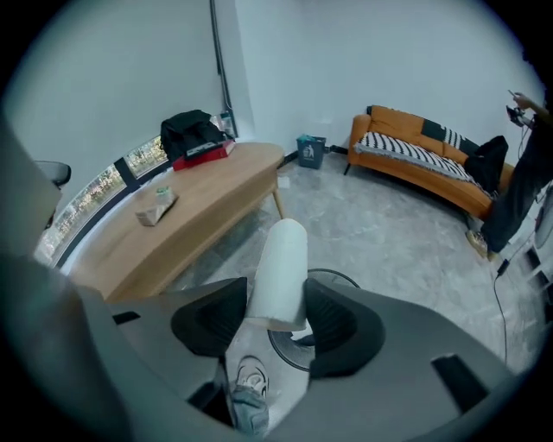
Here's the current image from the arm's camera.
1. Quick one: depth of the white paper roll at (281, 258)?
From the lens, the white paper roll at (281, 258) is about 10.2 centimetres away.
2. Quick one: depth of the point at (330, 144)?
From the lens, the point at (330, 144) is about 148.8 centimetres away.
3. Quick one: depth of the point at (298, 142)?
From the lens, the point at (298, 142) is about 111.7 centimetres away.
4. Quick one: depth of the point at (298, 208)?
From the lens, the point at (298, 208) is about 86.5 centimetres away.
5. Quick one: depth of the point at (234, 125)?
From the lens, the point at (234, 125) is about 93.3 centimetres away.
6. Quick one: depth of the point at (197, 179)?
From the lens, the point at (197, 179) is about 32.8 centimetres away.
